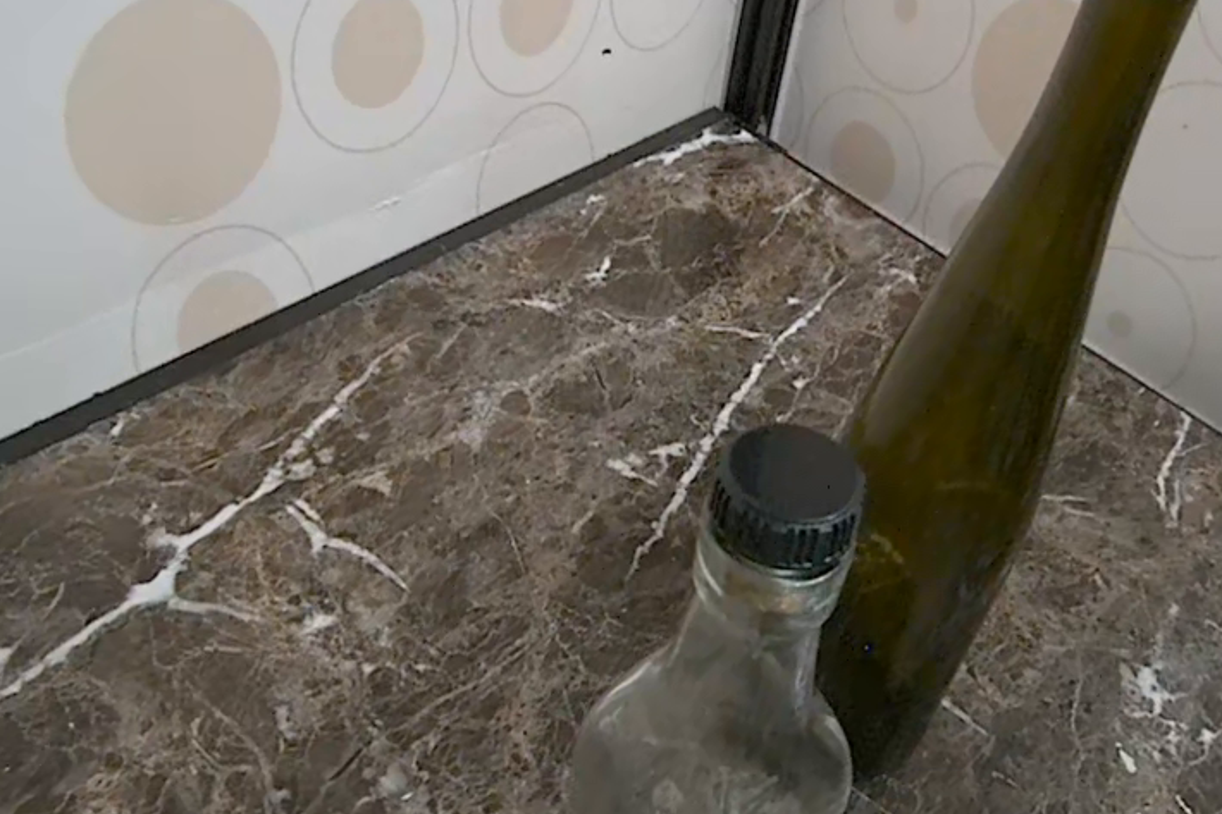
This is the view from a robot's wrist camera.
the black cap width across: 26 mm
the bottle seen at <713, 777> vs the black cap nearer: The black cap
